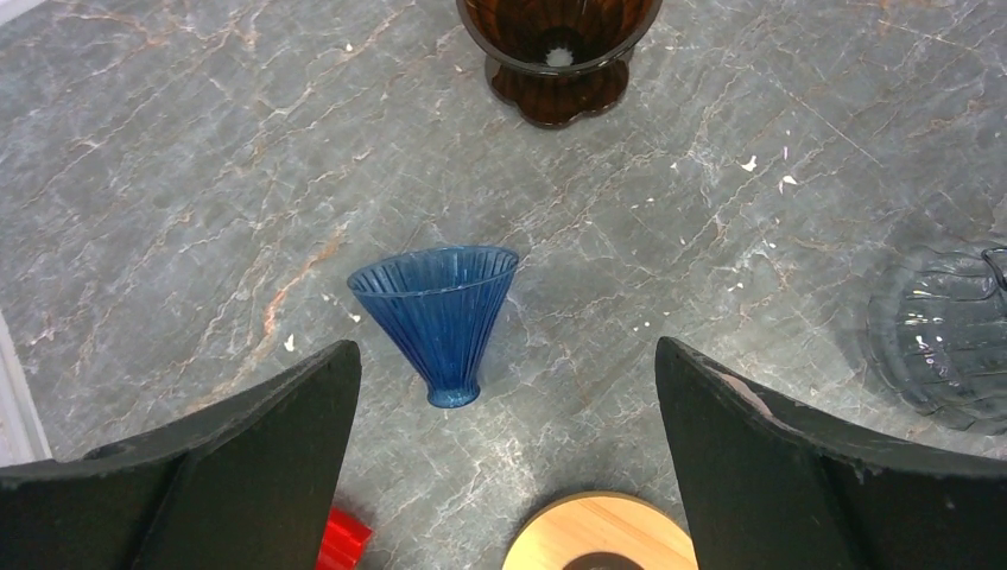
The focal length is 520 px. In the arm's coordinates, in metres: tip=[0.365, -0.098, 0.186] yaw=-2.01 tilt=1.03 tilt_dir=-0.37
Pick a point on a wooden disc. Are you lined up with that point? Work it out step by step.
Wooden disc: pixel (593, 523)
Spot straight below the gripper: (541, 356)
Error right in the picture: about 0.028 m
Error up in the picture: about -0.093 m
Picture right, in the arm's axes = (cos(yaw), sin(yaw)) = (cos(-2.01), sin(-2.01)) = (-0.425, -0.905)
Picture up, in the arm's axes = (-sin(yaw), cos(yaw)) = (0.905, -0.425)
Move = error right * picture right + error up * picture up = 0.028 * (-0.425, -0.905) + (-0.093) * (0.905, -0.425) = (-0.096, 0.014) m
Goal = tip + move = (0.365, -0.098) + (-0.096, 0.014) = (0.269, -0.084) m
Distance to move = sqrt((-0.096)^2 + 0.014^2) = 0.097 m
Lined up (within 0.02 m)? 0.097 >= 0.02, so no
